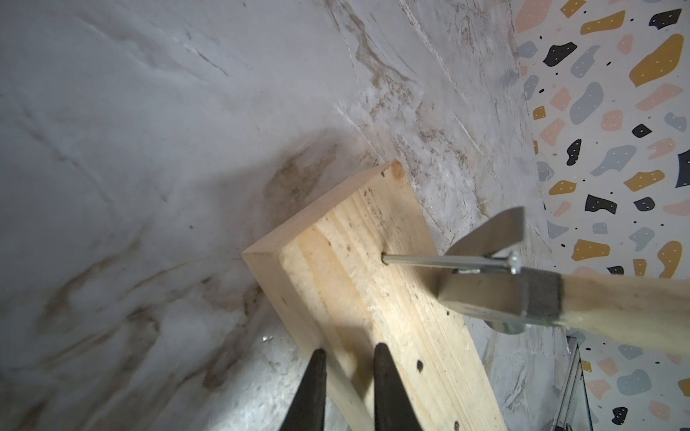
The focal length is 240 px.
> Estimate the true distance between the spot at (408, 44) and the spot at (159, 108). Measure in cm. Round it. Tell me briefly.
Best guess: 19 centimetres.
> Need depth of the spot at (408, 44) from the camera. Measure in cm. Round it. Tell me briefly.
About 20 centimetres from the camera.
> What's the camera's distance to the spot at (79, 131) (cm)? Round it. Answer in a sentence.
It's about 8 centimetres away.
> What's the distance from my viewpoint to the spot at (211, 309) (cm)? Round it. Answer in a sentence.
That's 10 centimetres.
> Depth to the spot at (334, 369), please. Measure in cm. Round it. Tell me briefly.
9 centimetres.
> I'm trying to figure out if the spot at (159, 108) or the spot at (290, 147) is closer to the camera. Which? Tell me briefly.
The spot at (159, 108).
